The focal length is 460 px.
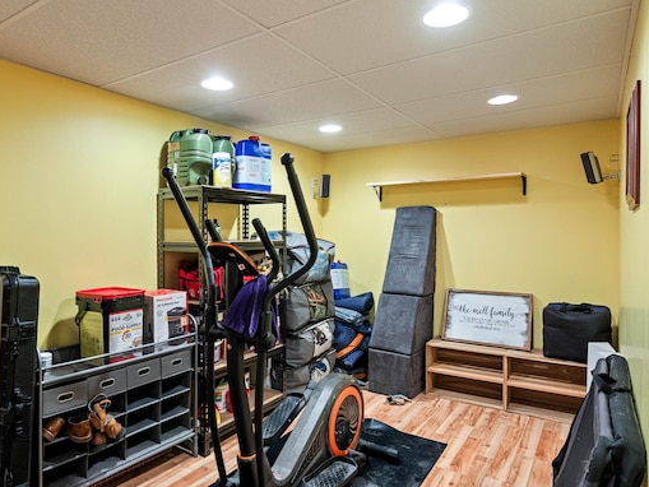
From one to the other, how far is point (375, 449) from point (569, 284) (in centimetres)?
211

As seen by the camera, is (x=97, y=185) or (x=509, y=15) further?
(x=97, y=185)

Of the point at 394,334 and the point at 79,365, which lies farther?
the point at 394,334

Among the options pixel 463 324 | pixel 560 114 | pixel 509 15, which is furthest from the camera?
pixel 463 324

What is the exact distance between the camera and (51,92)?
243 centimetres

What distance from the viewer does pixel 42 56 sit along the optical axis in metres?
2.18

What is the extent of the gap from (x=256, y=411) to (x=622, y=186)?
248 cm

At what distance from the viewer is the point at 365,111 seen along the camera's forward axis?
3.27 metres

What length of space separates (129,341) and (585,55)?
275cm

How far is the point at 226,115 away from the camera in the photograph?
131 inches

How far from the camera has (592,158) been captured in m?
3.41

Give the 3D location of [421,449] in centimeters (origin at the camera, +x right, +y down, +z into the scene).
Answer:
(62, 132, 296)

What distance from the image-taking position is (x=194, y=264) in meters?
3.19

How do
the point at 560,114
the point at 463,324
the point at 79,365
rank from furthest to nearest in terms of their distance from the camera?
the point at 463,324 → the point at 560,114 → the point at 79,365

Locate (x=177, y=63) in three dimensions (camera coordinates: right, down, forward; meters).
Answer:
(-0.74, -0.91, 2.30)

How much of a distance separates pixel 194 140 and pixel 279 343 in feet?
5.45

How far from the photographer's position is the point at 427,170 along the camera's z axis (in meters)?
4.35

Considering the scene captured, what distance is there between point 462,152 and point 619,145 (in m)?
1.16

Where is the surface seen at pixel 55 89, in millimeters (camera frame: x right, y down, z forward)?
(-1475, -841, 2452)

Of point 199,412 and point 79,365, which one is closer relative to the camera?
point 79,365

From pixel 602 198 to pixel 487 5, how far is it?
246 cm

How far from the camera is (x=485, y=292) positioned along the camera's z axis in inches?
161

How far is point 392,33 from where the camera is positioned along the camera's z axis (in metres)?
2.00
